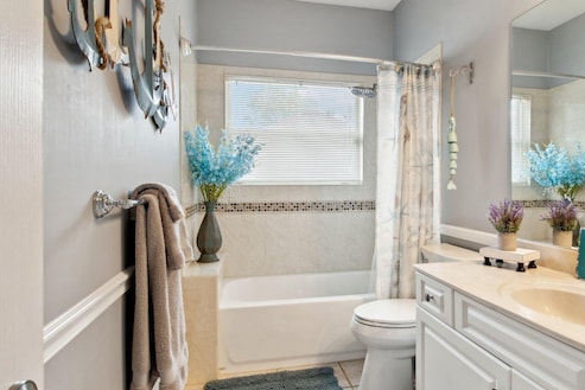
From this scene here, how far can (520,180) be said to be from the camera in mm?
1660

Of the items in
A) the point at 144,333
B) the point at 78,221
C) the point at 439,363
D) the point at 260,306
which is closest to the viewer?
the point at 78,221

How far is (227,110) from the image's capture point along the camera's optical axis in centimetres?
293

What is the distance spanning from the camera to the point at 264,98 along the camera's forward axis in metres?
2.98

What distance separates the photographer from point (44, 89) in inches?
27.1

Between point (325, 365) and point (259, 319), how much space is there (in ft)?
1.81

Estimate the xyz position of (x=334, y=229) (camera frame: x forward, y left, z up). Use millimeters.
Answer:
(3073, -375, -305)

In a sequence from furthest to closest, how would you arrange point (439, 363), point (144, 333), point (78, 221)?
1. point (439, 363)
2. point (144, 333)
3. point (78, 221)

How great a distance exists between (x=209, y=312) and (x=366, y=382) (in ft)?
3.24

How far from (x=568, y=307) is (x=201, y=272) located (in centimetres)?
183

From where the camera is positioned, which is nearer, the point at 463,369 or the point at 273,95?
the point at 463,369

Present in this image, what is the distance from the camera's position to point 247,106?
2.97 metres

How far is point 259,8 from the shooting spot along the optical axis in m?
2.96

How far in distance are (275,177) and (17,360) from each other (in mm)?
2609

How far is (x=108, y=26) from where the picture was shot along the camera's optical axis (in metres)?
0.88

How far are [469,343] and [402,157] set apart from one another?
53.6 inches

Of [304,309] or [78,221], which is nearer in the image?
[78,221]

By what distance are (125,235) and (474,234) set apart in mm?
1808

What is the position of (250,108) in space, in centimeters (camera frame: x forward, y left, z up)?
(297, 34, 72)

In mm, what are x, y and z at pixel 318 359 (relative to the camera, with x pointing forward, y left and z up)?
(2335, -181, -1105)

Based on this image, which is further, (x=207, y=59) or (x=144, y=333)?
(x=207, y=59)

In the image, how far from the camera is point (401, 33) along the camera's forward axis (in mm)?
2969

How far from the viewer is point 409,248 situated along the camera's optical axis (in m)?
2.27
